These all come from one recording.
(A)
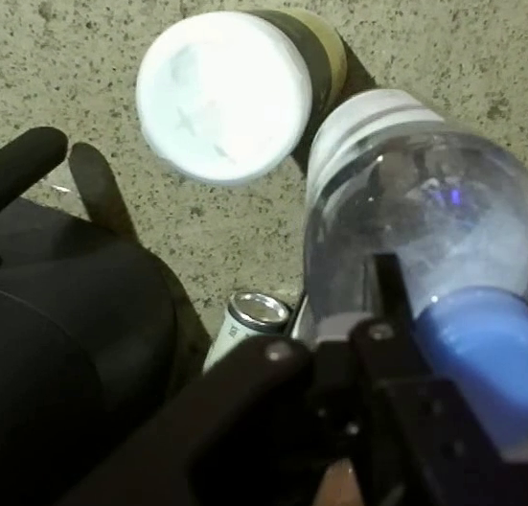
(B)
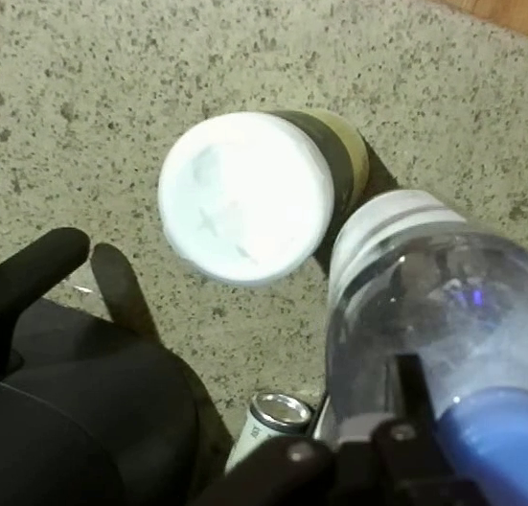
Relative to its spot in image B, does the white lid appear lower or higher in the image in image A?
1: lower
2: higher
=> 2: higher
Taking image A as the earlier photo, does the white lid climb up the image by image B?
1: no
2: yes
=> 1: no
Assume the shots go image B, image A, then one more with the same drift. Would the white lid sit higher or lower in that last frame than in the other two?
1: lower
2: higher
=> 2: higher
